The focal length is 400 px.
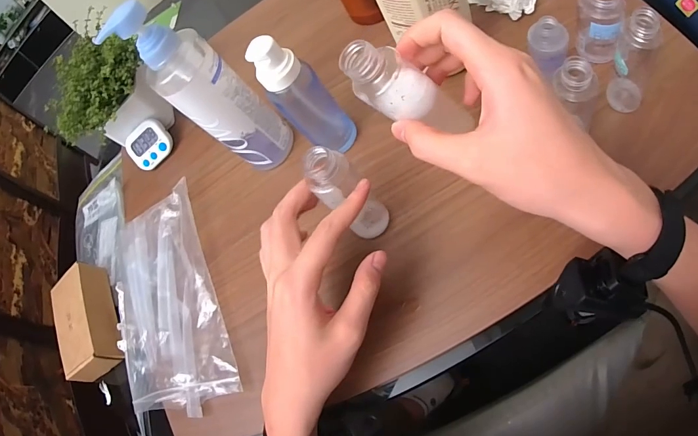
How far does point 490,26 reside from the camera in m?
0.393

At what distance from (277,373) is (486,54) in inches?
10.18

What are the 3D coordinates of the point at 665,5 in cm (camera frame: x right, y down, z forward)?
(36.2, -23.4, 30.9)

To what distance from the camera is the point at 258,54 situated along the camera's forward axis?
295mm

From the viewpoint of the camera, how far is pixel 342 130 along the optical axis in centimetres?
39.7

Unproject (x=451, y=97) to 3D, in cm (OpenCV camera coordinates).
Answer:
(7.5, -8.7, 27.9)

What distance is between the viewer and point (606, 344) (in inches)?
19.40

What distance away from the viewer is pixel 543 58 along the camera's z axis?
0.288m

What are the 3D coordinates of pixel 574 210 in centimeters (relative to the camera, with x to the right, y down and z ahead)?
(12.1, -0.1, 19.4)

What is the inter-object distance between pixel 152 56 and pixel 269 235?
18.0 centimetres

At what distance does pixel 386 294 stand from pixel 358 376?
0.082 meters

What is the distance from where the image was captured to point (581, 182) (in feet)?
0.618

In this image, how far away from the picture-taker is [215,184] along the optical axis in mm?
496

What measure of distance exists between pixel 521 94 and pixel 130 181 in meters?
0.591

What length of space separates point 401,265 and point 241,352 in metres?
0.193

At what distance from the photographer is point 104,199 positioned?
0.622 m

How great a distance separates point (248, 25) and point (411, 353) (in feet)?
1.662

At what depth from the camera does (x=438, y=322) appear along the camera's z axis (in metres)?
0.332
